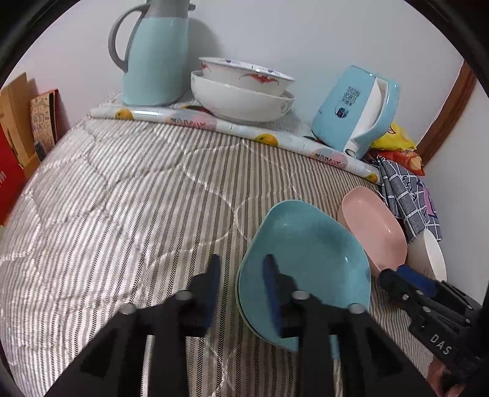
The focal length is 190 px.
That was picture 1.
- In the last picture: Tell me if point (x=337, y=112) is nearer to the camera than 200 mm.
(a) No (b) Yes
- a
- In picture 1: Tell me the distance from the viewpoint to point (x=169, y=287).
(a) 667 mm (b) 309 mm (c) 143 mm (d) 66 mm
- c
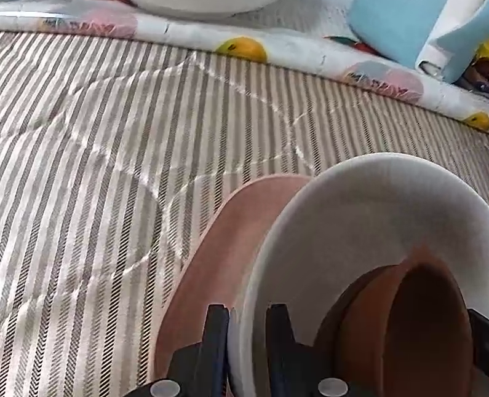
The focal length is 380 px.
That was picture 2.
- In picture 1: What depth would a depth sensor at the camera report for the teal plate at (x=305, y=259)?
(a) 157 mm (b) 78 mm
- a
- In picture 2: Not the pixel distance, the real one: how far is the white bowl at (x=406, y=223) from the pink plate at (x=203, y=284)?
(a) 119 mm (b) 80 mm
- b
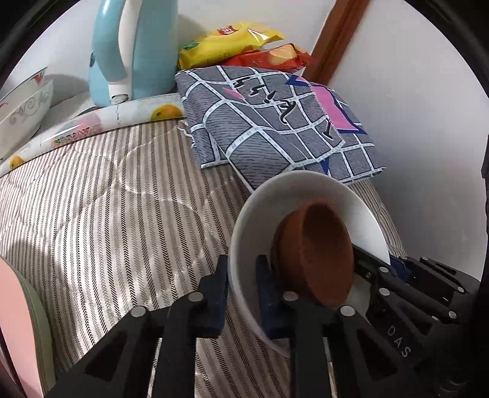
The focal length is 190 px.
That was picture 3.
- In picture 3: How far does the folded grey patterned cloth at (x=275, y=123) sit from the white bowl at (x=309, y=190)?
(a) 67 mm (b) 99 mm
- b
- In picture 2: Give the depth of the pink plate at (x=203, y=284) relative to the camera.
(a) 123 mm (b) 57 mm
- a
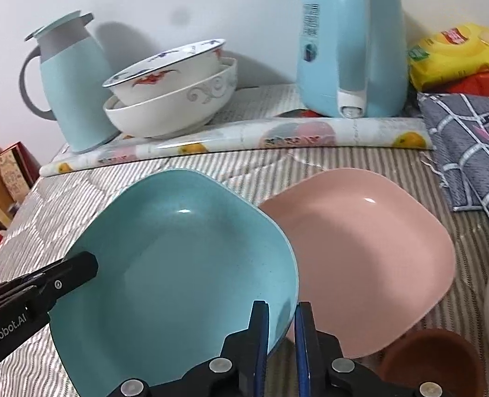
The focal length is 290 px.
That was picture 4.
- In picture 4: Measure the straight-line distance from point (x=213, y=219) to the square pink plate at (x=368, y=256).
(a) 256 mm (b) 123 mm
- b
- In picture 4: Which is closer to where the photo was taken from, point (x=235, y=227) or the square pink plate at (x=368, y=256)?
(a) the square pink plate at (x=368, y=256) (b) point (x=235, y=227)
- b
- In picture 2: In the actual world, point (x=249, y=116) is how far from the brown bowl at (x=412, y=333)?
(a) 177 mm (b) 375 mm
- a
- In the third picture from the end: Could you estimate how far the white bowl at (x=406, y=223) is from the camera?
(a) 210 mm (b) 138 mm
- b
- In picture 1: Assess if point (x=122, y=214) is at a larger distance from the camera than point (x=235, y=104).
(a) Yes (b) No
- b
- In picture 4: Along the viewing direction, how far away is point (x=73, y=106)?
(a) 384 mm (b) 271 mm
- a
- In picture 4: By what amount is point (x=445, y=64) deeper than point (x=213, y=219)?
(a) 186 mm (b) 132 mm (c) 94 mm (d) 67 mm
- c
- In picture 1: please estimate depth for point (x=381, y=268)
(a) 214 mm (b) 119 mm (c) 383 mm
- a
